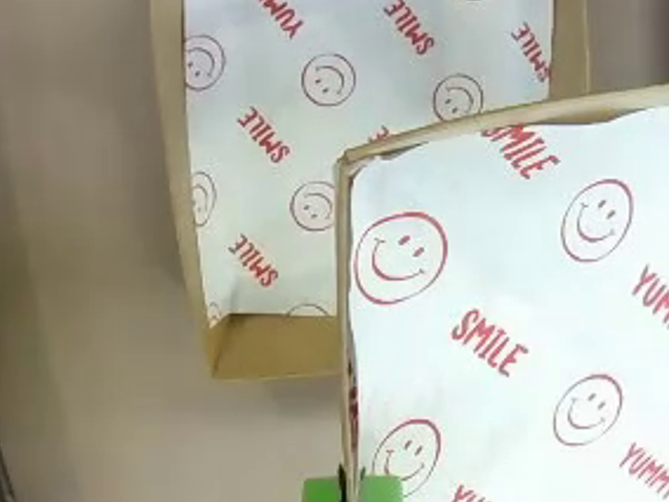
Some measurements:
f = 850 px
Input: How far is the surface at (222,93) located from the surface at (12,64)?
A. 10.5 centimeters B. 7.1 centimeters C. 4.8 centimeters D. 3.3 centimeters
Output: B. 7.1 centimeters
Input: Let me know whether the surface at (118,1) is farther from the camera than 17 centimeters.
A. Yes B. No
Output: A. Yes
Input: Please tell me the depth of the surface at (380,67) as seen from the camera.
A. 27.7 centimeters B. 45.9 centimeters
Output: A. 27.7 centimeters
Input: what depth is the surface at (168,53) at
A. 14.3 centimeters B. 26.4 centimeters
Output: B. 26.4 centimeters
